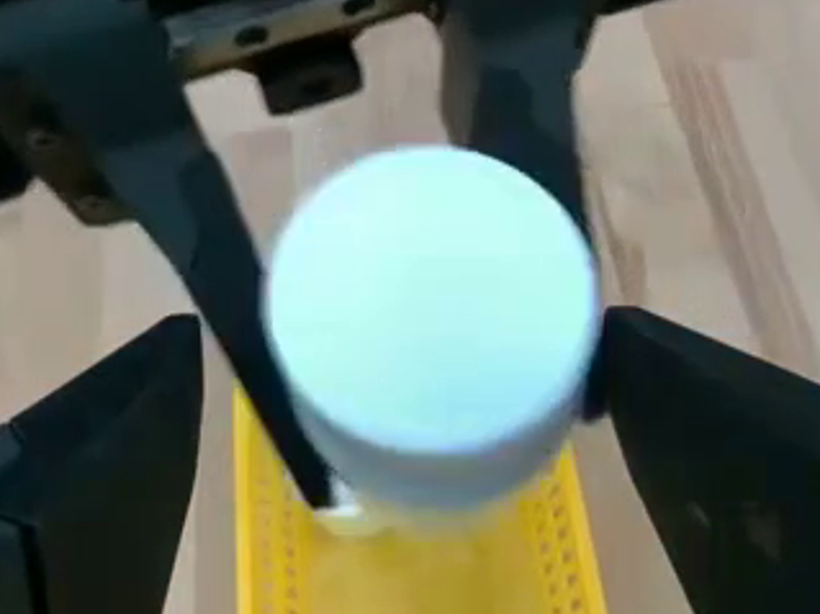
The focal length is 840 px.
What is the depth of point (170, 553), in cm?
9.0
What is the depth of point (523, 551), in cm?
31.1
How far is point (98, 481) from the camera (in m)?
0.070
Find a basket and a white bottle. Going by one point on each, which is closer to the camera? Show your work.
Basket: at (494, 581), depth ≈ 30.7 cm
White bottle: at (430, 301), depth ≈ 8.9 cm
Depths: 8.9 < 30.7
Closer to the camera: white bottle
